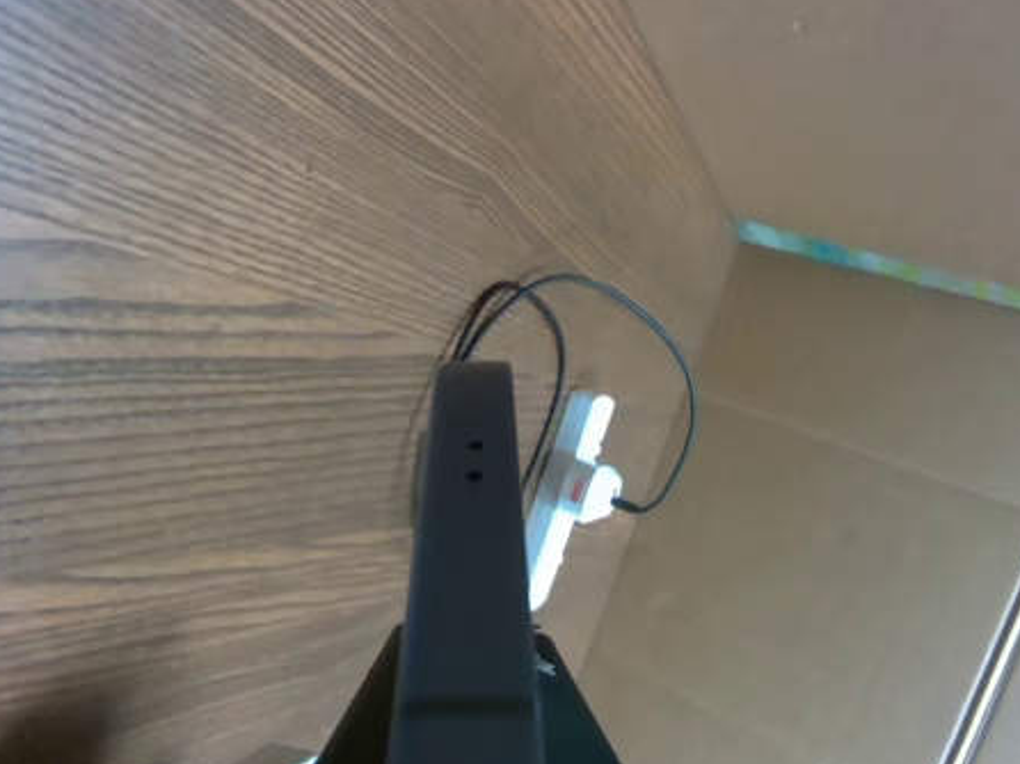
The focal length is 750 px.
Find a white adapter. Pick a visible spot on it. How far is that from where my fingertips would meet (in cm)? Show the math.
Where the fingertips would meet: at (476, 664), depth ≈ 9.5 cm
White adapter: at (582, 483), depth ≈ 62.8 cm
Ahead = object depth - fingertip depth = 62.8 - 9.5 = 53.3 cm
Right of the fingertips ≈ 8.3 cm
Down from the fingertips ≈ 3.6 cm
Total distance = √(ahead² + right² + down²) = √(53.3² + 8.3² + 3.6²) = 54.1 cm
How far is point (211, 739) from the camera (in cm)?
38.3
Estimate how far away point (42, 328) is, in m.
0.237
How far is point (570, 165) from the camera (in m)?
0.509
